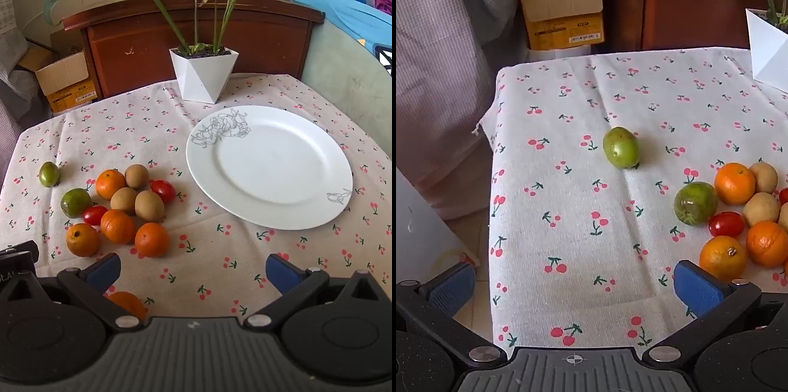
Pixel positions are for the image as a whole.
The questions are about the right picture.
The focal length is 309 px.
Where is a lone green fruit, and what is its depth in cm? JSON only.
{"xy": [621, 147], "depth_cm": 22.3}
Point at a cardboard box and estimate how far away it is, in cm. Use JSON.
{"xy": [559, 1], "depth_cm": 40.2}
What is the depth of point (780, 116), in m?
0.270
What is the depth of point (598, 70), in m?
0.326
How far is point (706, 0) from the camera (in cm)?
30.1
